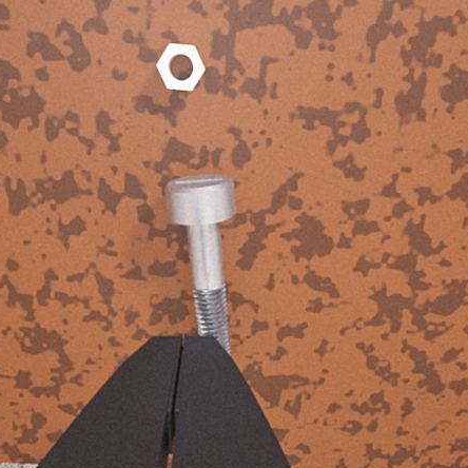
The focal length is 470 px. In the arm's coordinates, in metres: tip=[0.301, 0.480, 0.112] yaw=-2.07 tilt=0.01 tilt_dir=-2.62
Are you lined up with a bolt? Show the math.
Bolt: at (203, 234)
Where the gripper would land: (192, 283)
Offset right in the picture ≈ 0.004 m
Offset up in the picture ≈ 0.025 m
Picture right, in the arm's axes = (cos(yaw), sin(yaw)) = (cos(-2.07), sin(-2.07)) = (-0.479, -0.878)
Picture up, in the arm's axes = (-sin(yaw), cos(yaw)) = (0.878, -0.479)
Move = offset right · picture right + offset up · picture up = 0.004 · (-0.479, -0.878) + 0.025 · (0.878, -0.479) = (0.020, -0.015) m
Goal = tip + move = (0.301, 0.480) + (0.020, -0.015) = (0.321, 0.465) m
Distance to move = √(0.020² + (-0.015)²) = 0.025 m
Lined up (within 0.02 m)? 0.025 ≥ 0.02, so no
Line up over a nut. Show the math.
Nut: at (167, 61)
Where the gripper would land: (192, 283)
Offset right in the picture ≈ -0.006 m
Offset up in the picture ≈ 0.079 m
Picture right, in the arm's axes = (cos(yaw), sin(yaw)) = (cos(-2.07), sin(-2.07)) = (-0.479, -0.878)
Picture up, in the arm's axes = (-sin(yaw), cos(yaw)) = (0.878, -0.479)
Move = offset right · picture right + offset up · picture up = -0.006 · (-0.479, -0.878) + 0.079 · (0.878, -0.479) = (0.072, -0.033) m
Goal = tip + move = (0.301, 0.480) + (0.072, -0.033) = (0.373, 0.447) m
Distance to move = √(0.072² + (-0.033)²) = 0.079 m
Lined up before the move (within 0.02 m)? 0.079 ≥ 0.02, so no
